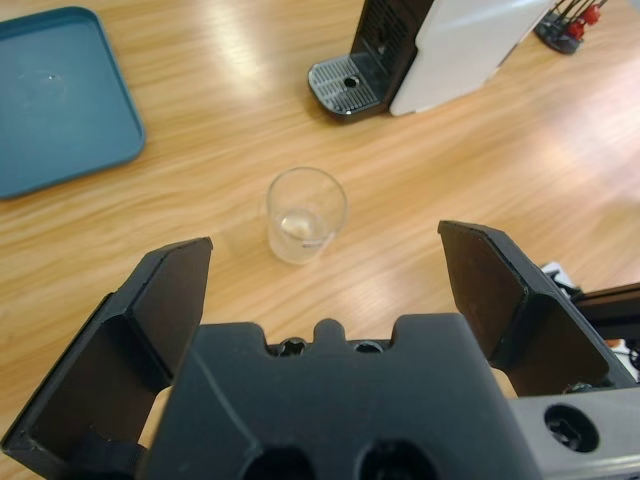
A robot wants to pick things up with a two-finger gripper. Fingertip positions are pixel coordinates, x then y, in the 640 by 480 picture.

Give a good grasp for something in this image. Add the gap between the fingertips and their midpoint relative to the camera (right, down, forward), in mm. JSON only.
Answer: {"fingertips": [[261, 197], [349, 226]], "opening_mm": 90, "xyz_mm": [-20, -47, 292]}

